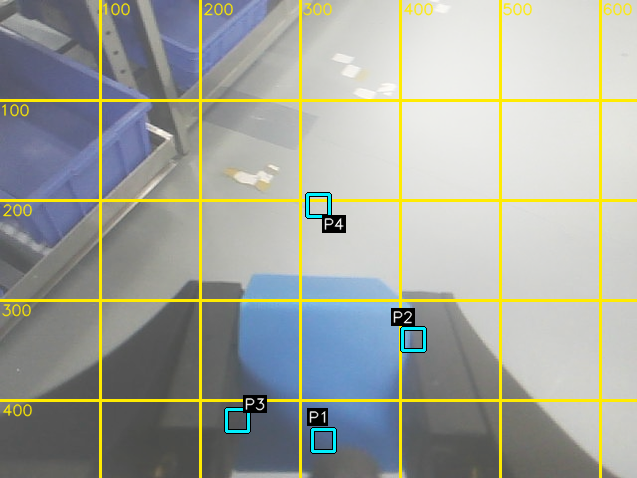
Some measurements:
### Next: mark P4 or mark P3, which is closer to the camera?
Mark P3

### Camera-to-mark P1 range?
9.7 cm

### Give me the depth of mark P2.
9.3 cm

